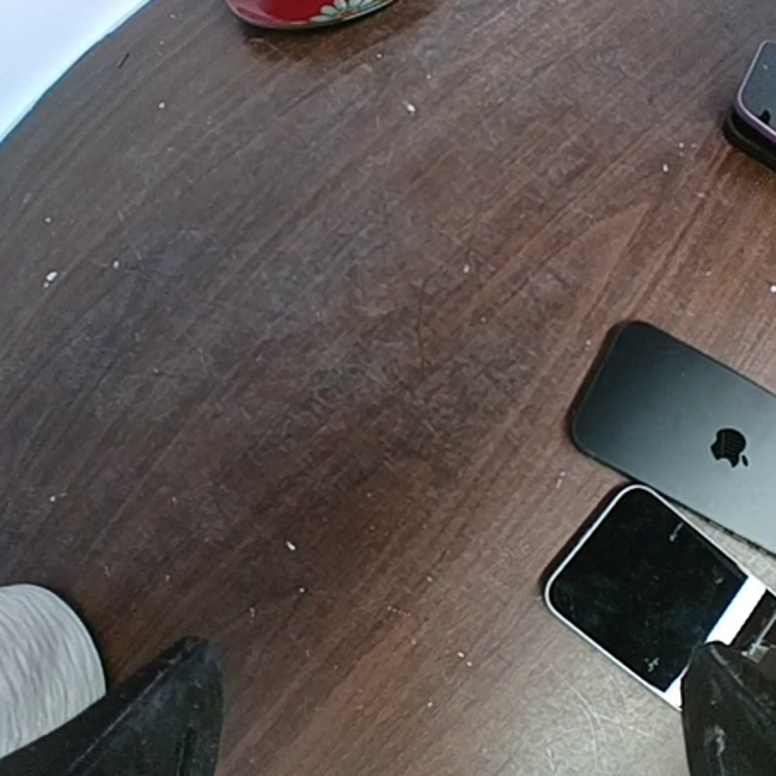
Q1. Would turning the camera right swing it away from or toward the phone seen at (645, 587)?
A1. Toward

Q2. To slip past the phone without contact, should the gripper travel along the left or right part of the frame?
A2. Left

